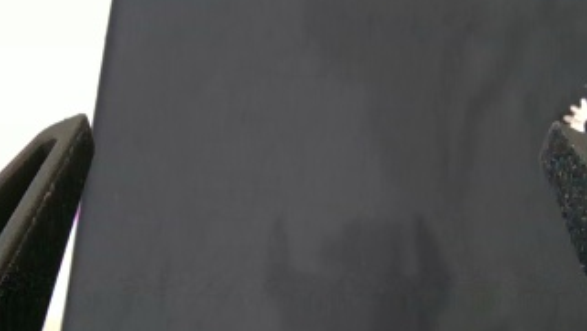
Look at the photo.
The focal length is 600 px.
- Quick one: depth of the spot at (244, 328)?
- 46.2 cm.
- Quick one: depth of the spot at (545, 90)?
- 44.1 cm.
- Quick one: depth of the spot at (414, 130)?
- 45.3 cm.
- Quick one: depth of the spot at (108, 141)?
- 48.7 cm.
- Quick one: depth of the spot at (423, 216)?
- 44.9 cm.
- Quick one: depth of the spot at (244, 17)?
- 47.7 cm.
